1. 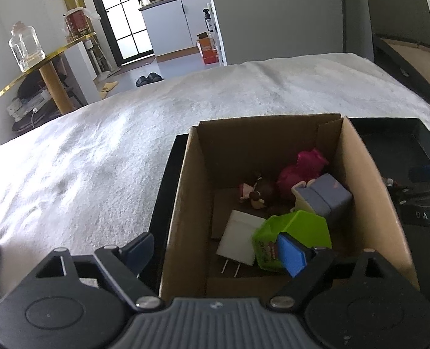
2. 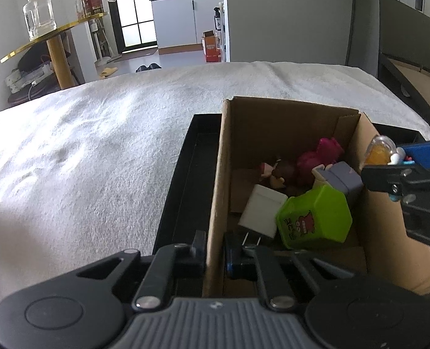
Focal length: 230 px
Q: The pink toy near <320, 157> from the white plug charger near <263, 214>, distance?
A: about 3.5 inches
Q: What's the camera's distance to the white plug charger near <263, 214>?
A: about 8.2 inches
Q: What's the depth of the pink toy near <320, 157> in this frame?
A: about 8.9 inches
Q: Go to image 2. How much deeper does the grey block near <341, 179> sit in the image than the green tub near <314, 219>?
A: about 1.5 inches
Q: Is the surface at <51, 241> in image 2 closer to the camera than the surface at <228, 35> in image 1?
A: yep
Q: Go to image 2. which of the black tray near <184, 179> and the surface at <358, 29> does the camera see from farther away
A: the surface at <358, 29>
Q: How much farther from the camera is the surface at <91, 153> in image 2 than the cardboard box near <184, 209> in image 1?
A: 7.3 inches
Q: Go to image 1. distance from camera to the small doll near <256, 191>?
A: about 9.1 inches
